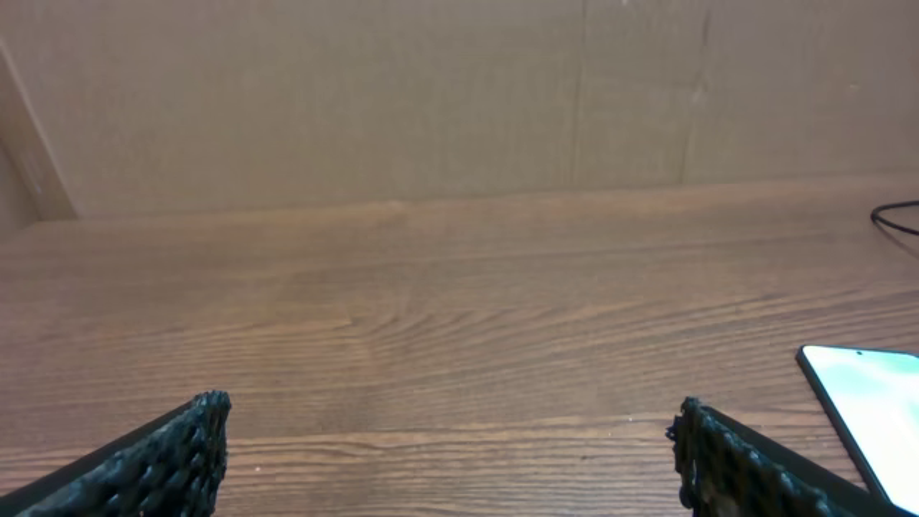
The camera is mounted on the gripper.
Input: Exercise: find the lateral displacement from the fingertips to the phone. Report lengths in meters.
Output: The lateral move that lines the hand up with the phone is 0.263 m right.
